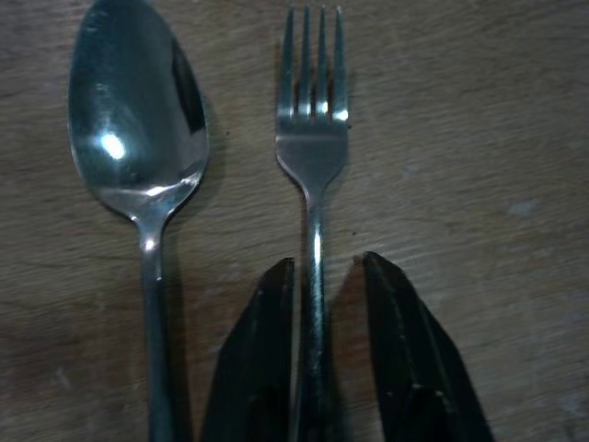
The z-distance from the camera to the steel spoon at <138, 119> is 103 millimeters.
The z-distance from the camera to the spot at <26, 221> is 105 millimeters.
The z-distance from the camera to the steel fork at <313, 138> is 113 millimeters.
The z-distance from the camera to the spot at <292, 220> is 112 millimeters.
